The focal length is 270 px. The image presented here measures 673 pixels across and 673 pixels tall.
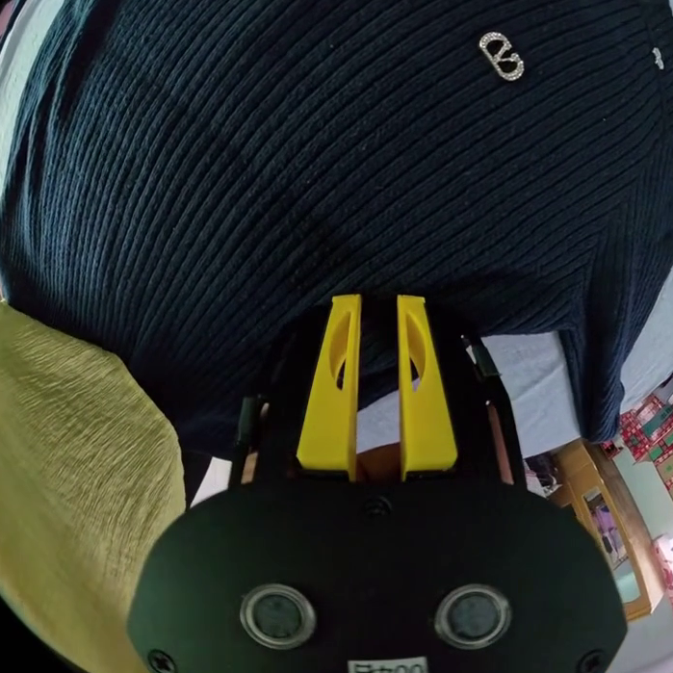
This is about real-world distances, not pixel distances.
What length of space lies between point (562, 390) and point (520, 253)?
0.181 metres

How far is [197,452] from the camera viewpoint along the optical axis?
0.851ft

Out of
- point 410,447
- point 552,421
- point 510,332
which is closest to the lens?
point 410,447

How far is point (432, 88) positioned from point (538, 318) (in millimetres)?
150

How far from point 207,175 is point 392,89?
91 millimetres

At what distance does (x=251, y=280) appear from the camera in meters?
0.137

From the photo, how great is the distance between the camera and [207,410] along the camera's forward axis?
0.210 metres

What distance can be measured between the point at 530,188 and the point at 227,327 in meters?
0.186

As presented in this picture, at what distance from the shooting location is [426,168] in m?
0.099

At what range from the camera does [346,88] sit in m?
0.080

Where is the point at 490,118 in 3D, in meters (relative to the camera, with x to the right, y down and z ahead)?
(0.066, -0.097, 0.080)

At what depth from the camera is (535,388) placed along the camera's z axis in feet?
0.650

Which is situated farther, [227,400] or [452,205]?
[227,400]

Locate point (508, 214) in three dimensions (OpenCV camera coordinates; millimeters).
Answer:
(86, -61, 107)

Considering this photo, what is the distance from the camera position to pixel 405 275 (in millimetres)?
132

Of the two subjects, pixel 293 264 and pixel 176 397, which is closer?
pixel 293 264

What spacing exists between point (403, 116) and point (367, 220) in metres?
0.050

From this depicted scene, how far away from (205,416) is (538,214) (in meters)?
0.280

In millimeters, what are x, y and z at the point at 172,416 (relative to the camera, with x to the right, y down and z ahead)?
(-152, 75, 221)

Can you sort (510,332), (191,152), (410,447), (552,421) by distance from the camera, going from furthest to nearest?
(552,421)
(510,332)
(191,152)
(410,447)

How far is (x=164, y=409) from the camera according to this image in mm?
216

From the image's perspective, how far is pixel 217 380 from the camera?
0.609 ft

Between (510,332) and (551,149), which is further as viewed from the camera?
(510,332)
